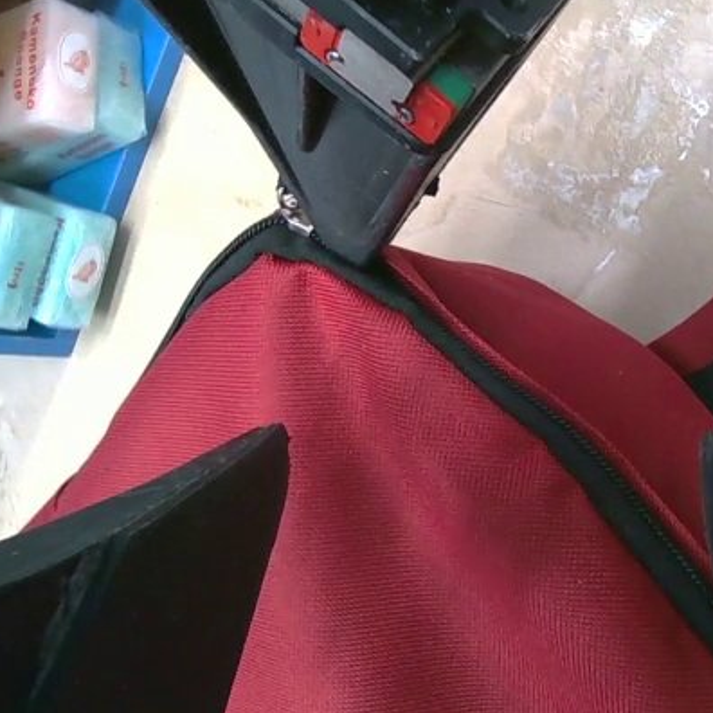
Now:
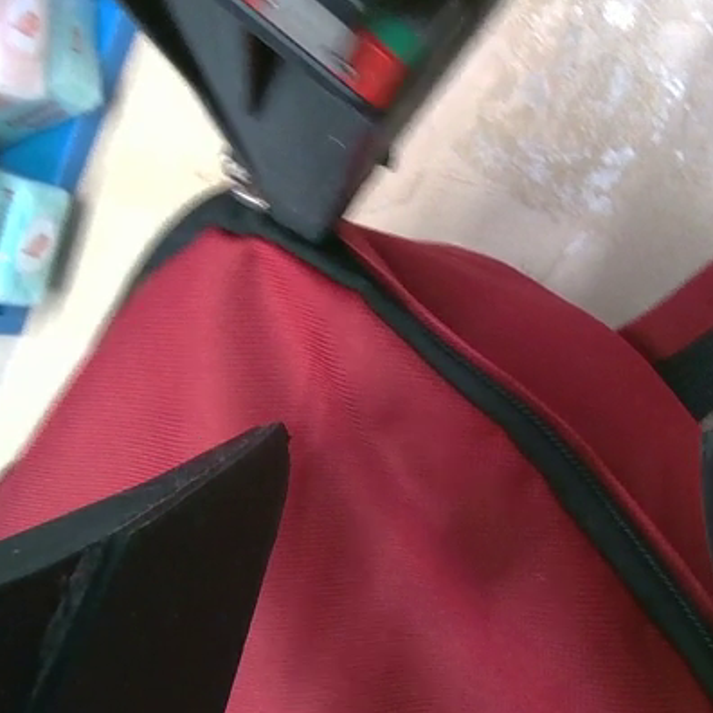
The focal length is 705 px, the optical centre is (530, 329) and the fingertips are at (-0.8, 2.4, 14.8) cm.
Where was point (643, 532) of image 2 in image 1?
[679, 539]
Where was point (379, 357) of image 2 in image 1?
[422, 373]
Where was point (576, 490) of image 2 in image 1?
[617, 500]
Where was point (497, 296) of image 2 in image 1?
[530, 312]
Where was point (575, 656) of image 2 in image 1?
[615, 659]
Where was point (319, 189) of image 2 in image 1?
[367, 216]
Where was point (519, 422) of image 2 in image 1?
[556, 433]
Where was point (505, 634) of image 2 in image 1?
[543, 637]
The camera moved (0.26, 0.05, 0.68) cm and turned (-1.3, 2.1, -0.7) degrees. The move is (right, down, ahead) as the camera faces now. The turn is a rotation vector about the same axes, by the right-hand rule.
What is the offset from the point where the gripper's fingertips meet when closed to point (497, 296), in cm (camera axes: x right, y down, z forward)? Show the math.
In image 1: (530, 312)
Lens distortion: small
With the camera's turn undone = (530, 312) rotated by (1.3, -2.1, 0.7) degrees = (504, 296)
Parallax in x = 504 - 497 = 7 px, too small to triangulate
Depth by eye ≈ 19.9 cm
Right of the camera = (x - centre x) * depth / focal length = (497 - 530) * 19.9 / 705 = -0.9 cm
Down from the camera = (y - centre y) * depth / focal length = (296 - 329) * 19.9 / 705 = -0.9 cm
Offset = (right, down, depth) - fingertips = (-0.9, -0.9, 19.9) - (-0.8, 2.4, 14.8) = (-0.1, -3.3, 5.1) cm
Would the fingertips close on that exact spot? no
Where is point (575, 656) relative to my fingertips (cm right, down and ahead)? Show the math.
In image 1: (615, 659)
Lens distortion: small, but the point shifts too little to triangulate reliably
Depth by eye ≈ 14.4 cm
Right of the camera = (x - centre x) * depth / focal length = (575 - 530) * 14.4 / 705 = 0.9 cm
Down from the camera = (y - centre y) * depth / focal length = (656 - 329) * 14.4 / 705 = 6.7 cm
Offset = (right, down, depth) - fingertips = (0.9, 6.7, 14.4) - (-0.8, 2.4, 14.8) = (1.7, 4.3, -0.4) cm
Would the fingertips close on that exact spot? no
